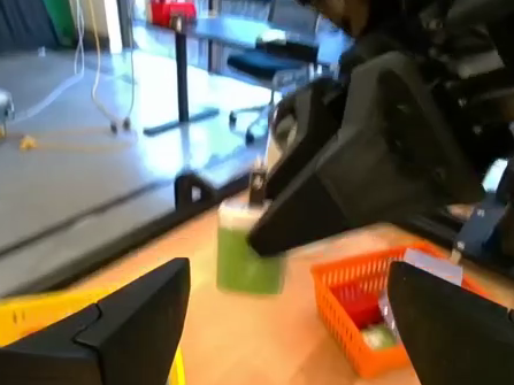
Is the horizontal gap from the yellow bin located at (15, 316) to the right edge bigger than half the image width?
yes
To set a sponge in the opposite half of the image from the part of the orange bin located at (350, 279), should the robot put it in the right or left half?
left
